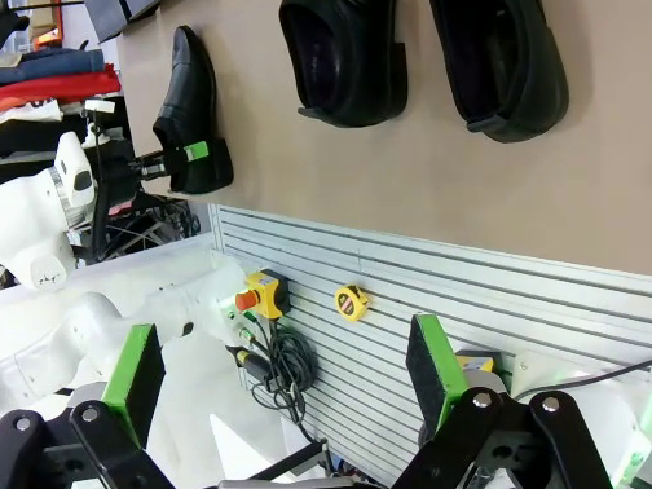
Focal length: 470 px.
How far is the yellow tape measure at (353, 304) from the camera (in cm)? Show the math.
Real size ≈ 5.7 cm
Edge pixels: (338, 289), (362, 313)
Size in the image = √((362 − 338)² + (313 − 289)²) = 34 px
Distance = focal length × real size ÷ size in the image = 470 × 5.7 ÷ 34 = 78.8 cm
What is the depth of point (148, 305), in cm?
95.4
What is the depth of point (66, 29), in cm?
538.2
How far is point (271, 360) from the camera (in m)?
0.982
